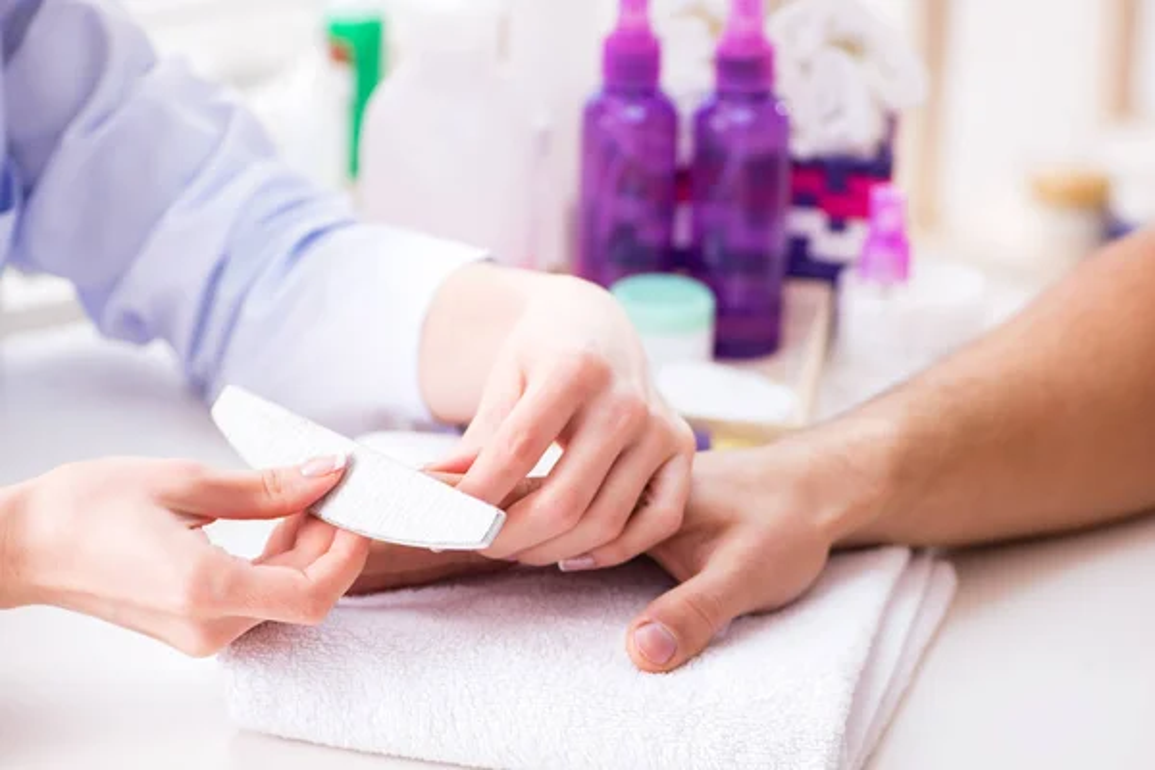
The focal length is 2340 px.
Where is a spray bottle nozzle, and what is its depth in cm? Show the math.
Position in the image: (886, 237)
Edges: (884, 282), (888, 185)
Apparent span = √((888 − 884)² + (282 − 185)²) = 97 px
True span ≈ 6.1 cm
Distance from the camera = focal length × true span ÷ apparent span = 2340 × 6.1 ÷ 97 = 147.2 cm
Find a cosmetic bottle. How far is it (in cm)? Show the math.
Position in the image: (899, 308)
Edges: (872, 395), (901, 195)
Apparent span = √((901 − 872)² + (395 − 195)²) = 202 px
True span ≈ 12.8 cm
Distance from the camera = focal length × true span ÷ apparent span = 2340 × 12.8 ÷ 202 = 148.3 cm
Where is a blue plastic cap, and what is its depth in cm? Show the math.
Position in the image: (667, 303)
Edges: (611, 291), (715, 312)
Apparent span = √((715 − 611)² + (312 − 291)²) = 106 px
True span ≈ 6.5 cm
Distance from the camera = focal length × true span ÷ apparent span = 2340 × 6.5 ÷ 106 = 143.5 cm
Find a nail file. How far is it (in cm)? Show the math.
Position in the image: (362, 484)
Edges: (212, 407), (489, 541)
Apparent span = √((489 − 212)² + (541 − 407)²) = 308 px
True span ≈ 14.2 cm
Distance from the camera = focal length × true span ÷ apparent span = 2340 × 14.2 ÷ 308 = 107.9 cm
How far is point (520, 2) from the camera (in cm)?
157.3
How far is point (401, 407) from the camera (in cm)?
134.3
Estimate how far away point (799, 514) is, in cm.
118.6
